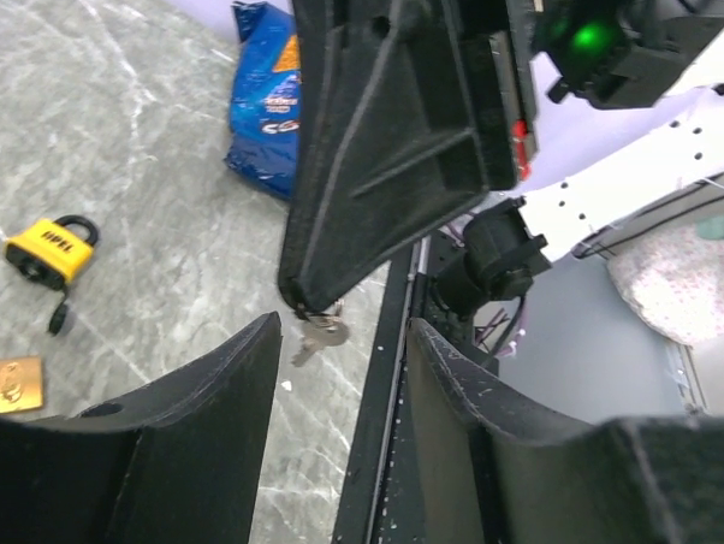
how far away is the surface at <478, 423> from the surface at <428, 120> 11.2 cm
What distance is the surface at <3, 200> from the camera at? 37.4 cm
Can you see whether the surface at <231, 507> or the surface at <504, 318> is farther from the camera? The surface at <504, 318>
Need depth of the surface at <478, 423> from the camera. 7.0 cm
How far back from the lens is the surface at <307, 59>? 14.6 cm
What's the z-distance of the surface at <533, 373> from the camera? 58.5 cm
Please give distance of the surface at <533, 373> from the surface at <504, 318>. 7.7 cm
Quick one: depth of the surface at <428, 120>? 15.5 cm
